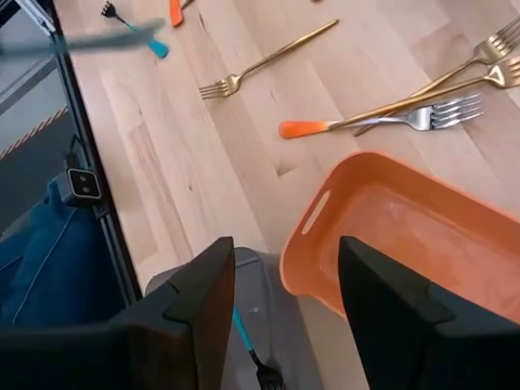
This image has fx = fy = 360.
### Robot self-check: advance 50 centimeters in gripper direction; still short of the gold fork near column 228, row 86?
no

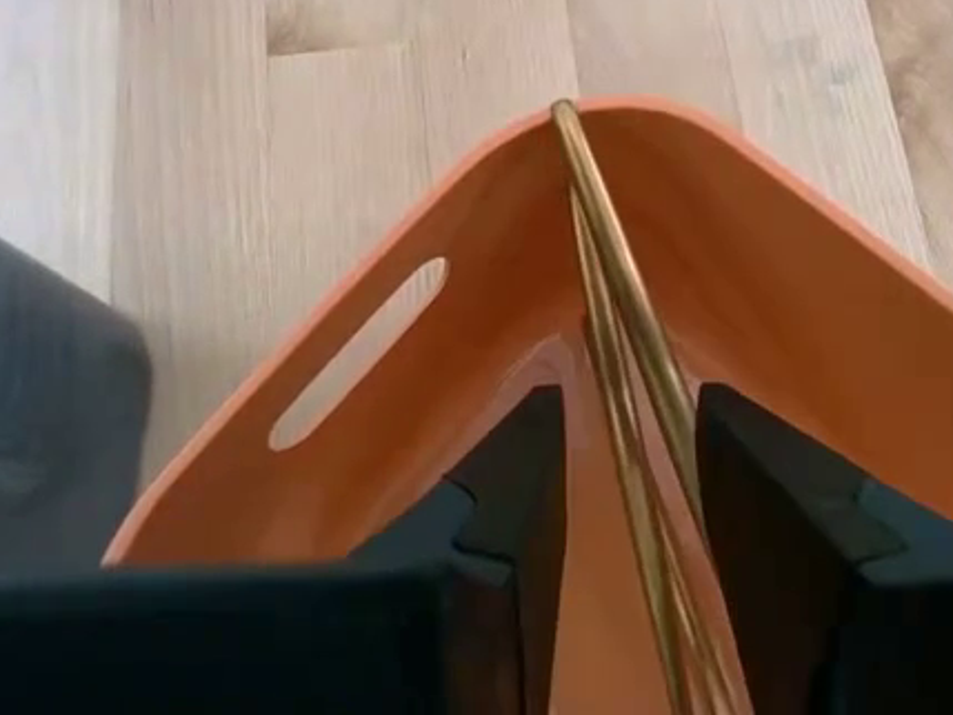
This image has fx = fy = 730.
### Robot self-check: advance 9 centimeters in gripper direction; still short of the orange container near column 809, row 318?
no

